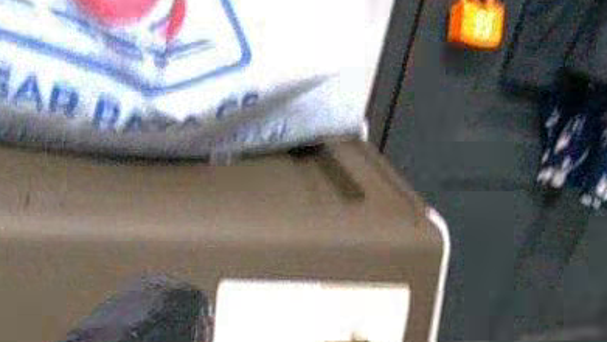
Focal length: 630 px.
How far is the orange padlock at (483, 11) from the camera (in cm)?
77.8
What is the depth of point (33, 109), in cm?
30.7
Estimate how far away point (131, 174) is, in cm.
32.6
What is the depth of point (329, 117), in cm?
38.8
